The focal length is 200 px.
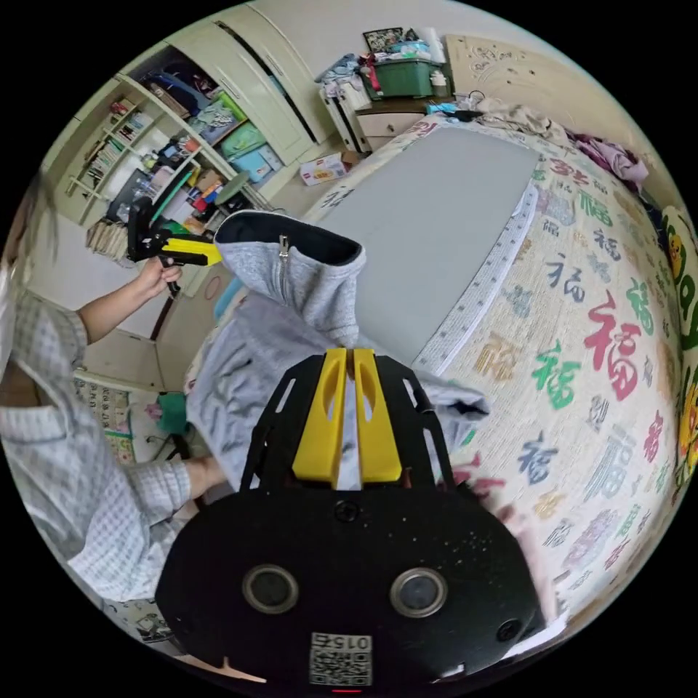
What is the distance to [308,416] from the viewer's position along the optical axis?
0.077m

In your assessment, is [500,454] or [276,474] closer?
[276,474]

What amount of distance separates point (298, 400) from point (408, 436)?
0.047 m

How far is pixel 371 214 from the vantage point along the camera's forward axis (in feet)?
1.325

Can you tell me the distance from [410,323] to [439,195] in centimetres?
33.8

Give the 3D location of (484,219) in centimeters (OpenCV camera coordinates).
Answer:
(27.3, -27.7, 31.0)

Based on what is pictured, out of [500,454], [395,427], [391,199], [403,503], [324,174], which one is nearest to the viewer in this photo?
[403,503]

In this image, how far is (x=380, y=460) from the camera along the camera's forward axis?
6.2 cm

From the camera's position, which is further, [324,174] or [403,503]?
[324,174]

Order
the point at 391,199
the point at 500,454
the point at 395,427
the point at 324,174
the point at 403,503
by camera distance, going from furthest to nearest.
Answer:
the point at 324,174, the point at 391,199, the point at 500,454, the point at 395,427, the point at 403,503

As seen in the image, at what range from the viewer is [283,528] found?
0.129 ft

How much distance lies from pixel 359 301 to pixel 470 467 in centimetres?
32.1

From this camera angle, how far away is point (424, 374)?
10.97 inches

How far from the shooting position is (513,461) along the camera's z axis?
216 millimetres

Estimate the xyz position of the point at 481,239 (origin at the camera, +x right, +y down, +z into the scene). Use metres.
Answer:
(0.247, -0.218, 0.304)

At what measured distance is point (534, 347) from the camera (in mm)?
243

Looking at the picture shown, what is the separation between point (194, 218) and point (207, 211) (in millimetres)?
149

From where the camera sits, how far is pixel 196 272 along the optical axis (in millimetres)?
1402

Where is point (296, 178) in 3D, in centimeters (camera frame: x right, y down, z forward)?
(-48.9, -156.4, 137.5)

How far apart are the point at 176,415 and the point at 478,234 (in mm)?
1820

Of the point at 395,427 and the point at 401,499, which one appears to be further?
the point at 395,427

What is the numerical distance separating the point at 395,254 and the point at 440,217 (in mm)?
140

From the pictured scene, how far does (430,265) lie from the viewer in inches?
12.82
